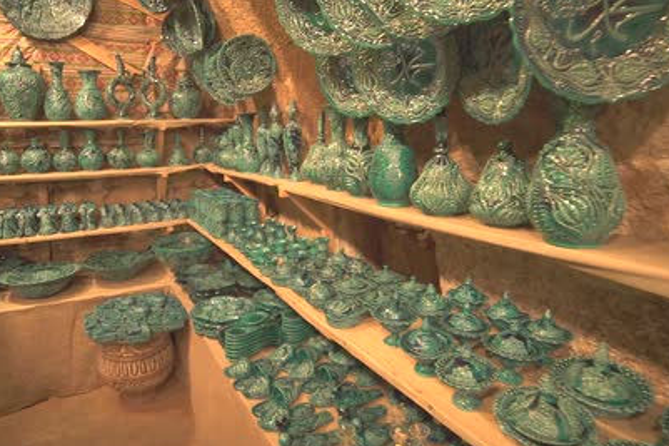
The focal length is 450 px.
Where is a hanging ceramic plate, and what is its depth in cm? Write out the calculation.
Position in the image: (491, 72)
Edge pixels: (482, 22), (499, 122)
Apparent size = sqrt((499 - 482)^2 + (122 - 22)^2) = 101 px
Real size ≈ 19.7 cm
Distance from the camera = focal length * real size / apparent size = 450 * 19.7 / 101 = 87.8 cm
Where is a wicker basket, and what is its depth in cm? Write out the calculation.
Position in the image: (137, 364)
Edge pixels: (99, 375), (172, 354)
Apparent size = sqrt((172 - 99)^2 + (375 - 354)^2) = 76 px
Real size ≈ 30.5 cm
Distance from the camera = focal length * real size / apparent size = 450 * 30.5 / 76 = 180.6 cm
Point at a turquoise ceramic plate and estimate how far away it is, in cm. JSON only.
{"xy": [307, 19], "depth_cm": 124.5}
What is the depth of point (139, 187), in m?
2.319
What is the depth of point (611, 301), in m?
0.844
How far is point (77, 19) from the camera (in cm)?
208.3
